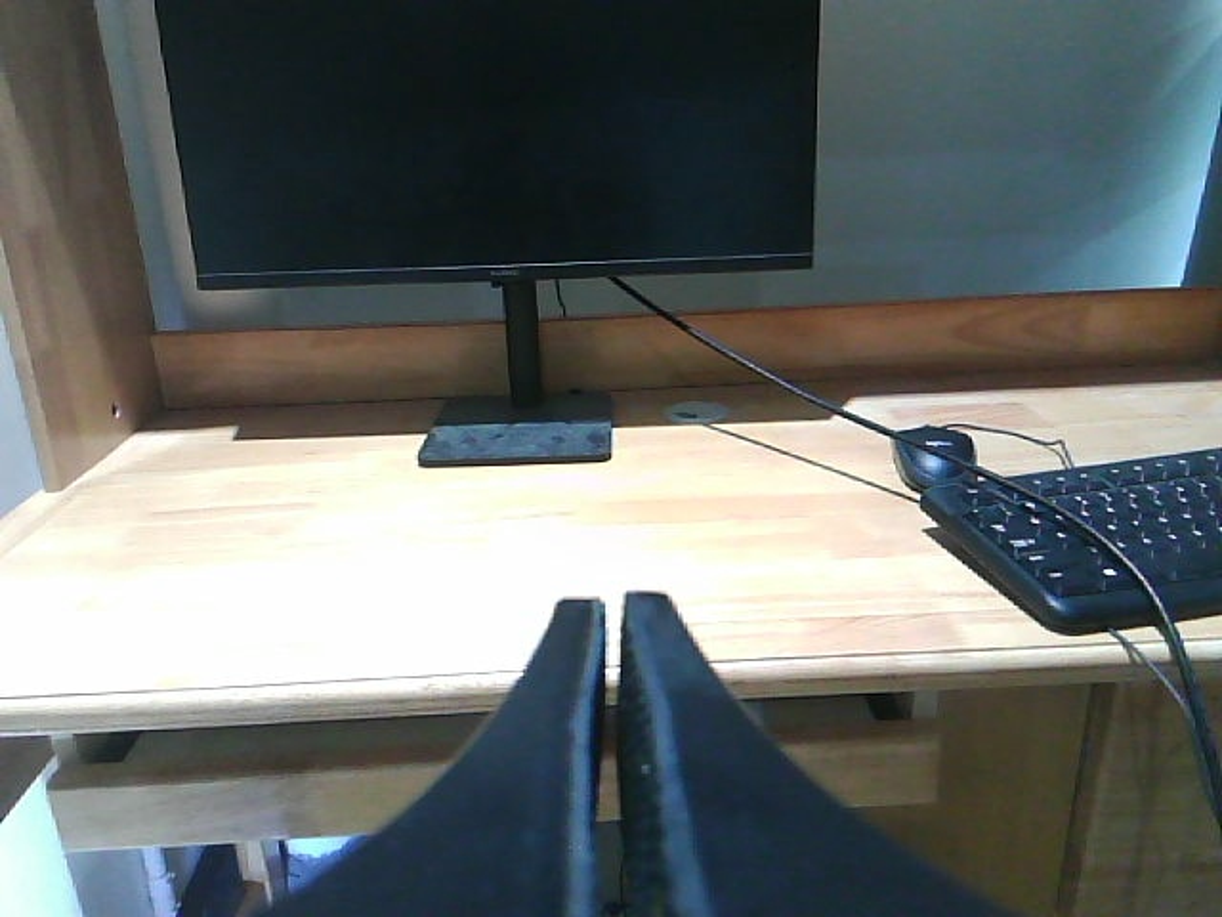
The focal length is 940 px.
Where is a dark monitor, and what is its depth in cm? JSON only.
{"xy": [485, 136], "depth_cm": 79.0}
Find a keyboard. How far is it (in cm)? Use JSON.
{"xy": [1165, 512], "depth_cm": 63.4}
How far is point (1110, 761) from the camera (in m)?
0.590
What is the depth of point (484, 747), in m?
0.081
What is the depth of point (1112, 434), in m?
0.854
